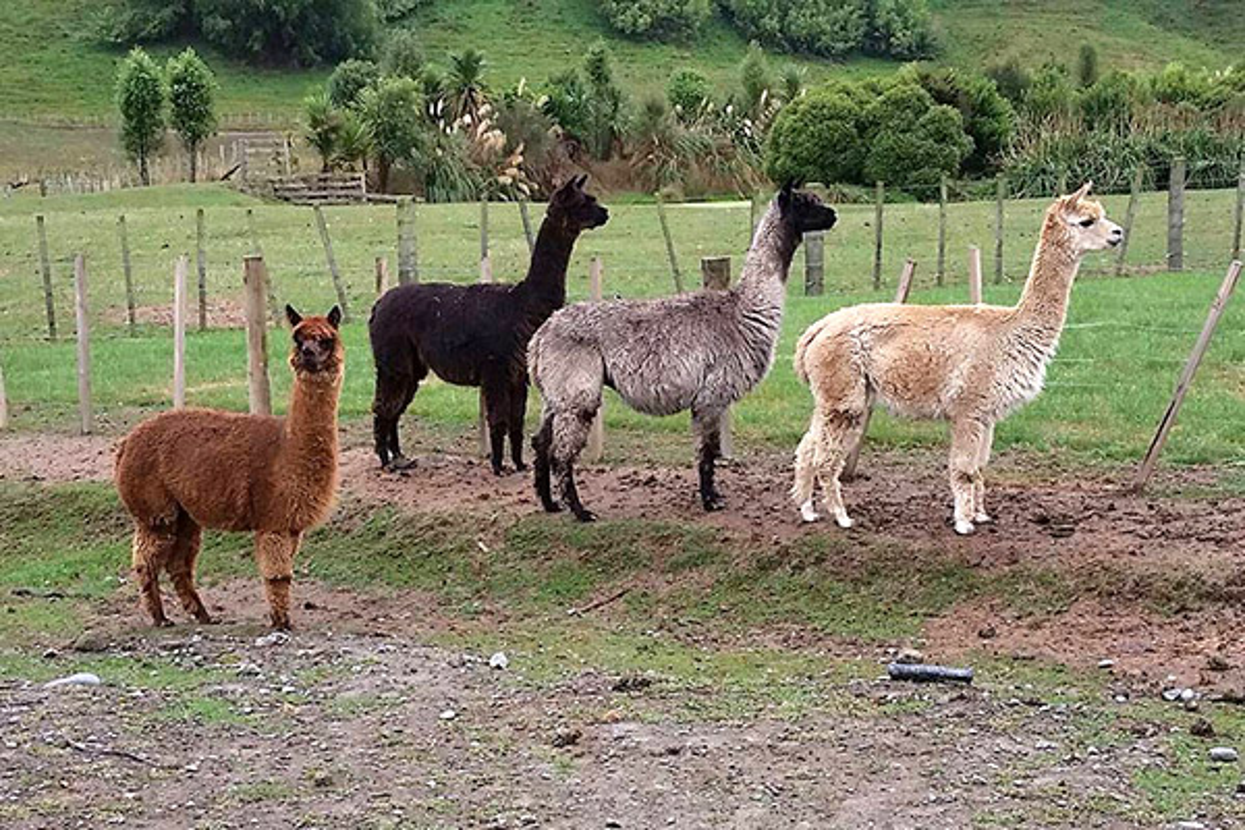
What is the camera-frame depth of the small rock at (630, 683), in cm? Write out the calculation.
Opposite edges: (612, 684), (653, 681)
Physical size parallel to the image plane ≈ 19.5 cm
Size in the image = √((653 - 612)² + (684 - 681)²) = 41 px
Focal length ≈ 1630 px
Depth = focal length × physical size / size in the image = 1630 × 19.5 / 41 = 775.2 cm
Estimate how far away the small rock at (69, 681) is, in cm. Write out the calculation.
Opposite edges: (44, 685), (101, 682)
Physical size parallel to the image plane ≈ 27.7 cm
Size in the image = √((101 - 44)² + (685 - 682)²) = 57 px
Depth = focal length × physical size / size in the image = 1630 × 27.7 / 57 = 792.1 cm
